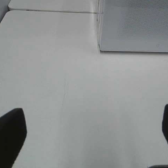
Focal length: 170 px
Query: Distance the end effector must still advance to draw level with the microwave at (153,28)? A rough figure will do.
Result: About 39 cm
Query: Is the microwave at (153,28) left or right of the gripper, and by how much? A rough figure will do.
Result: Right 16 cm
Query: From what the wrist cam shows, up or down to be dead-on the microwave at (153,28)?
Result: Up
